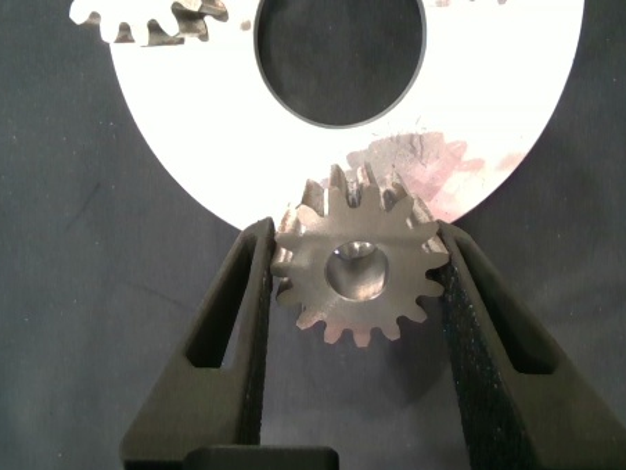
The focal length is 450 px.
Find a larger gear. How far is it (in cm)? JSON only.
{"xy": [384, 254], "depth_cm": 11.0}
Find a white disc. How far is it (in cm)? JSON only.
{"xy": [238, 150], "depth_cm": 15.4}
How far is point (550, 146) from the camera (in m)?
0.16
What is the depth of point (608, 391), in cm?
20.0
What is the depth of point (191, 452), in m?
0.06
